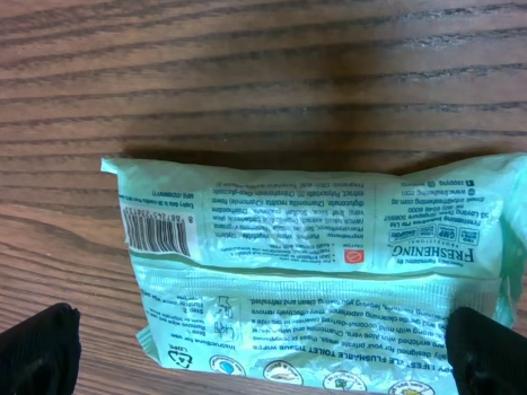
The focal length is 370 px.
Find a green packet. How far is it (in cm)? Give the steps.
Location: (309, 270)
Endpoints: (137, 277), (523, 273)
Size in the image = √((523 - 137)² + (277 - 273)²) = 386 px
Physical size ≈ 11.2 cm
Distance from the camera = focal length × physical size / size in the image = 370 × 11.2 / 386 = 10.7 cm
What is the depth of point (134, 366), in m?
0.164
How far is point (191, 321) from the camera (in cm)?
11.8
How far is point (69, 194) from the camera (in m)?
0.142
